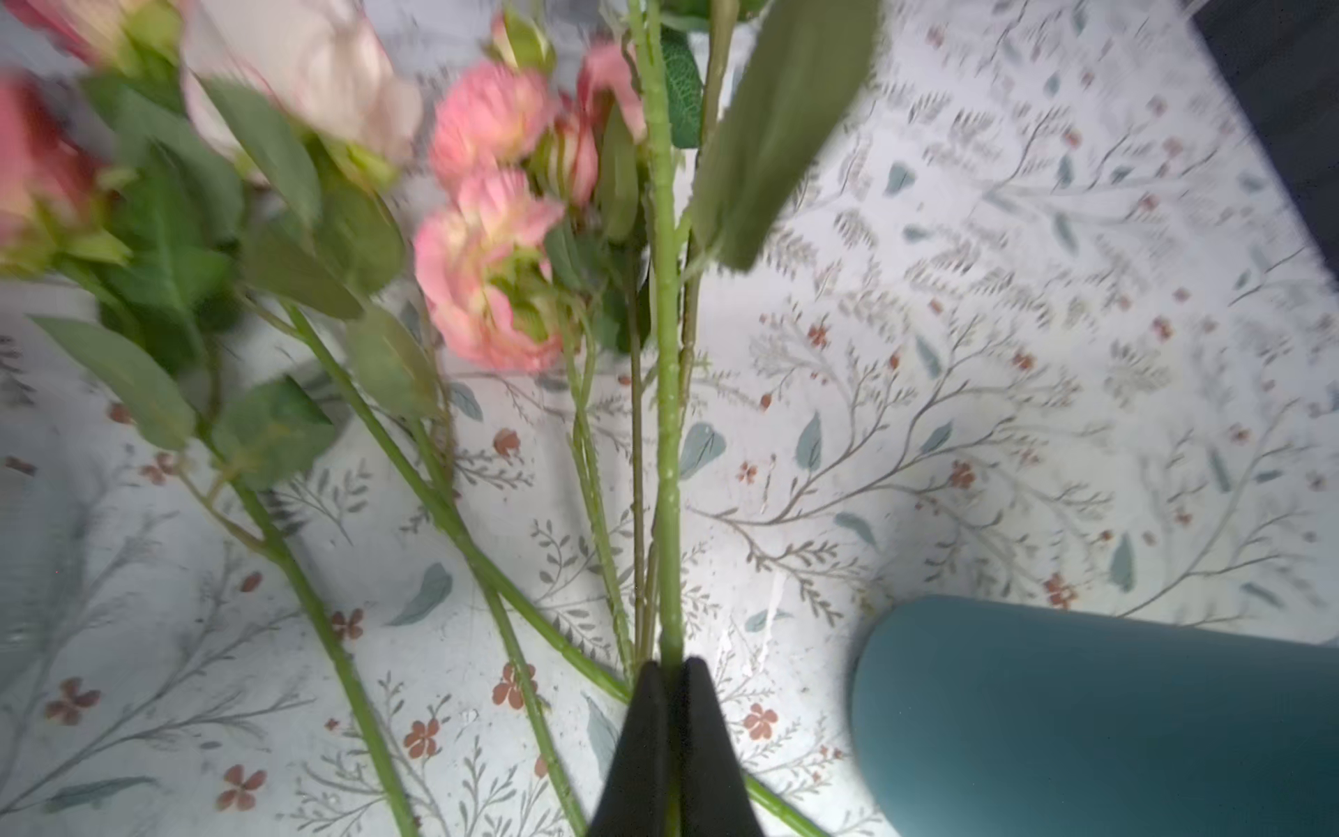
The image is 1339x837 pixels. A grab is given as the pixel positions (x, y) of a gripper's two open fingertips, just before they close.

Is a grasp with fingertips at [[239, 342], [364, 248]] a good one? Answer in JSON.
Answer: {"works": true}

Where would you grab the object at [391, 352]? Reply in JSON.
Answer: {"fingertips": [[236, 358], [403, 301]]}

